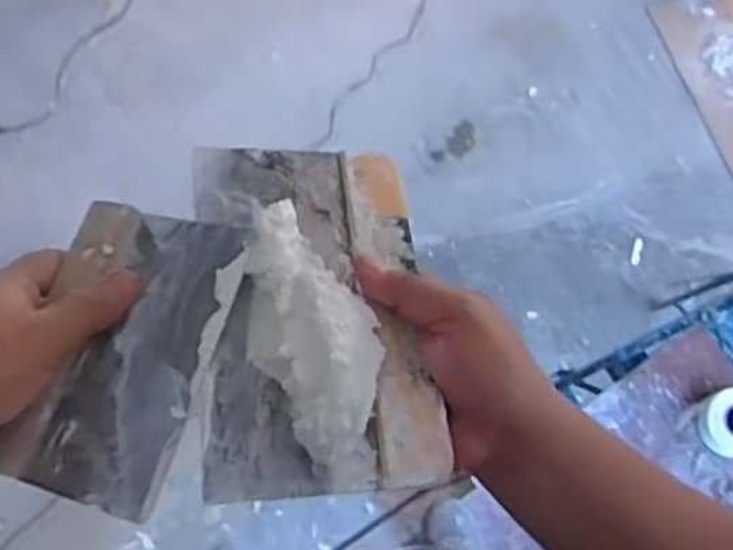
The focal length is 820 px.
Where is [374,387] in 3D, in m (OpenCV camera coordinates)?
(0.004, 0.053, 0.404)

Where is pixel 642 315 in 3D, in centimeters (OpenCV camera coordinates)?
(75.7, 10.8, 226.2)

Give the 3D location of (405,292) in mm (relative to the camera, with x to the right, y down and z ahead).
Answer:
(20, 8, 417)

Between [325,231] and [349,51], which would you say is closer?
[325,231]

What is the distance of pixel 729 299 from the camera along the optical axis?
1.18 meters

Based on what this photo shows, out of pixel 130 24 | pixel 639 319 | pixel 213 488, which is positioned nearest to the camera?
pixel 213 488

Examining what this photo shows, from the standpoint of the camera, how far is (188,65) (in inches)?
100.54

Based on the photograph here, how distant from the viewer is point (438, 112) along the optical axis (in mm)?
2514

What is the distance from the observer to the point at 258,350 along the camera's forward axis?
0.41 meters

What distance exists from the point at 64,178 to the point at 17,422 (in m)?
2.22

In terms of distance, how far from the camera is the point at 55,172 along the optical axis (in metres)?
2.48

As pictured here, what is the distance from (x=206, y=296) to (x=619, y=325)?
2025 millimetres

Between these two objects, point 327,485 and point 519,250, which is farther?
point 519,250

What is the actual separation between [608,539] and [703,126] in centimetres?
230.1

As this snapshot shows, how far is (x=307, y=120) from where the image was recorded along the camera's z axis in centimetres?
257.9

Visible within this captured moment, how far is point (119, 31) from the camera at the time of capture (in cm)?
249.8

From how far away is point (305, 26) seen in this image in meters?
2.56

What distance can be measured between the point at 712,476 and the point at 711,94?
1.48 metres

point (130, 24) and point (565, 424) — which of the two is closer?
point (565, 424)

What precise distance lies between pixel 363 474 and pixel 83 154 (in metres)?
2.32

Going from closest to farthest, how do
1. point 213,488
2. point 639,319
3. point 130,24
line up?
1. point 213,488
2. point 639,319
3. point 130,24

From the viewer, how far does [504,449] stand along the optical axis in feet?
1.36

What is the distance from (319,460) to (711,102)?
2.42 m
